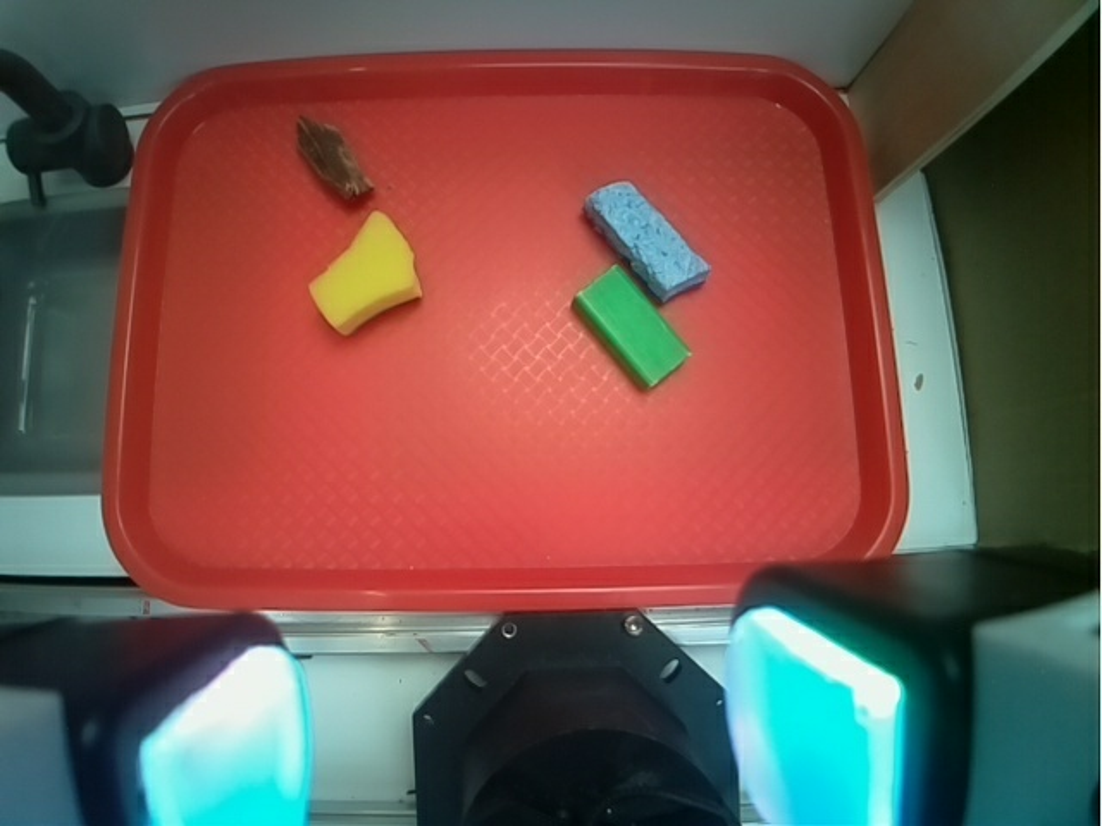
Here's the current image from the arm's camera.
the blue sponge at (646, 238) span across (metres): 0.032
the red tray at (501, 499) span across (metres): 0.413
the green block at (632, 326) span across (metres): 0.033
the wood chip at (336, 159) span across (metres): 0.024
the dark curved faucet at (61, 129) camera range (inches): 11.2
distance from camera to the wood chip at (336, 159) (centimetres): 30.4
